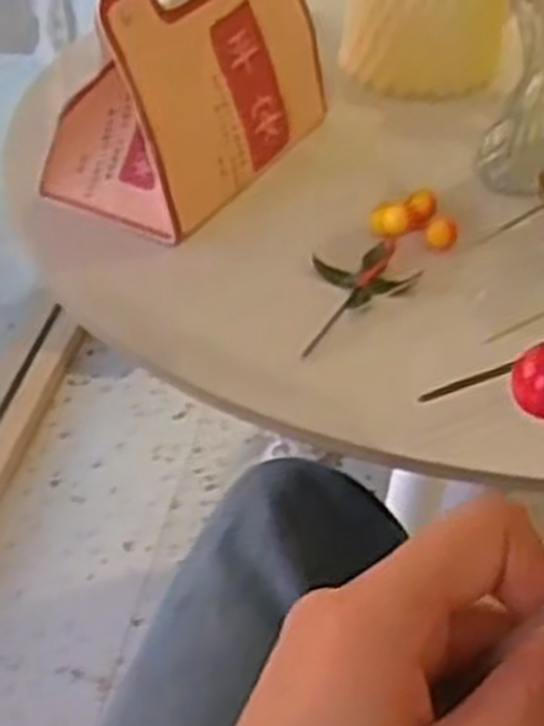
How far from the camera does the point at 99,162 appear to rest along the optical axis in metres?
0.722

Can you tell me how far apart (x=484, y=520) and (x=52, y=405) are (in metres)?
1.455

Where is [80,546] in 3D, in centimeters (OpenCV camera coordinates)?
(-25.7, 24.7, 140.6)

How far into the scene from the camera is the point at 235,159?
0.731 m

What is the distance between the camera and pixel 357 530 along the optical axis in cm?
66.3

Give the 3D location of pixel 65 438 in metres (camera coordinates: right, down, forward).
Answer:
(-0.310, 0.113, 1.579)

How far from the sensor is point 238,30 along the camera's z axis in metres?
0.744

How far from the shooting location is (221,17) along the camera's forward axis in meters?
0.727

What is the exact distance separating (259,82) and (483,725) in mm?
602

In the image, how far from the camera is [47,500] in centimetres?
146.8

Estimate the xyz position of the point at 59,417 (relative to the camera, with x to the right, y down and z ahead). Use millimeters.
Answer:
(-326, 83, 1618)

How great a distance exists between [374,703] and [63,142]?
57.1cm

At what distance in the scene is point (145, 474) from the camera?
5.072 ft

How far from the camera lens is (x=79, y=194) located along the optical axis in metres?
0.726

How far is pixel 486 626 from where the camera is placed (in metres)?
0.232
